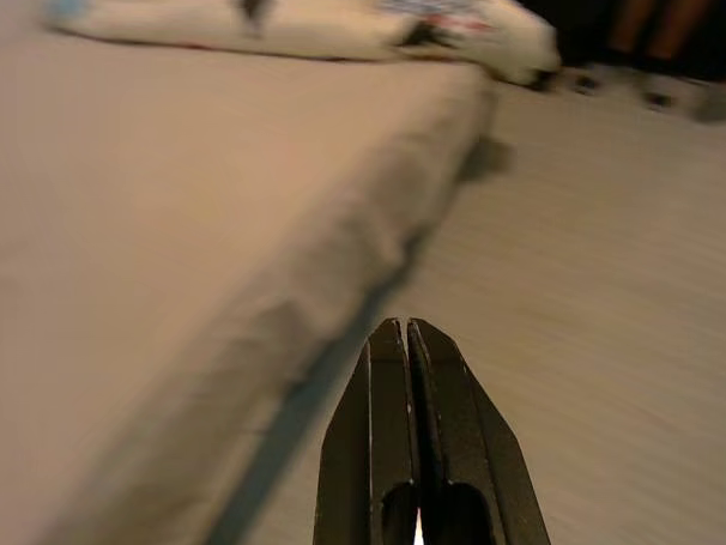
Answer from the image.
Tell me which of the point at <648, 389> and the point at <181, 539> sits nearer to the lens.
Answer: point at <181, 539>
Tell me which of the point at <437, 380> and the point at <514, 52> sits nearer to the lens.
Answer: point at <437, 380>
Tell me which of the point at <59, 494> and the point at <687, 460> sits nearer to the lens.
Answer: point at <59, 494>
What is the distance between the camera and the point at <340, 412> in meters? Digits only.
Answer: 0.080
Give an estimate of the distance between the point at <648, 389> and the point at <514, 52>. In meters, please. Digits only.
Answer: 0.729
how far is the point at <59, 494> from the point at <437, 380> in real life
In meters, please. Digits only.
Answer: 0.417
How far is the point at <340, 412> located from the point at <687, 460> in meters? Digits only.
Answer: 1.014
